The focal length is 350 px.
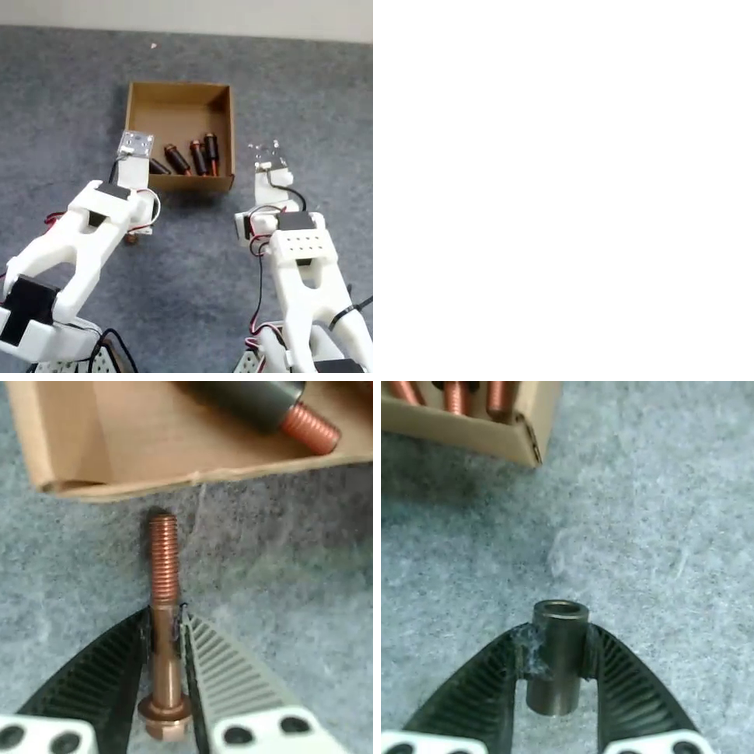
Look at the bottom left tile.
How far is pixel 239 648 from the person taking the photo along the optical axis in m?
0.10

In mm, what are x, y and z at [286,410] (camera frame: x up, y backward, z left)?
(41, -93, -26)

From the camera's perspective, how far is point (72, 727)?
74 mm

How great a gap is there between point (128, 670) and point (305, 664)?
0.210ft

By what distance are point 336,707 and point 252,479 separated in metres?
0.09

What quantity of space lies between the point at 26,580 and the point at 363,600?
11.4 cm

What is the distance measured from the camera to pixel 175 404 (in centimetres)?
10.5

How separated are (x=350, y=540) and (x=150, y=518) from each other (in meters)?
0.07

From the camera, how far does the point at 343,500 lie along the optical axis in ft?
0.38

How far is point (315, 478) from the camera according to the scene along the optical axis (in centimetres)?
11.3

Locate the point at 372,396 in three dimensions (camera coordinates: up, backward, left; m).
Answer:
(0.051, -0.107, -0.055)

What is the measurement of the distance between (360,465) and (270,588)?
0.05 m

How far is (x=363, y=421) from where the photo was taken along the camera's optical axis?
10.8 centimetres

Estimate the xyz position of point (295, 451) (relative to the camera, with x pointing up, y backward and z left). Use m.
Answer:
(0.035, -0.109, -0.033)

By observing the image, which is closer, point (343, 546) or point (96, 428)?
point (96, 428)

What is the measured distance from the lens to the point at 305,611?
12.3 centimetres

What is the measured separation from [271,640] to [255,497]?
50mm

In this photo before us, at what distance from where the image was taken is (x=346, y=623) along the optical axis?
124 millimetres

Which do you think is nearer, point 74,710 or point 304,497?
point 74,710

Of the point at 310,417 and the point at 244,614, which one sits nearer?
the point at 310,417

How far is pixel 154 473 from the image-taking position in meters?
0.11
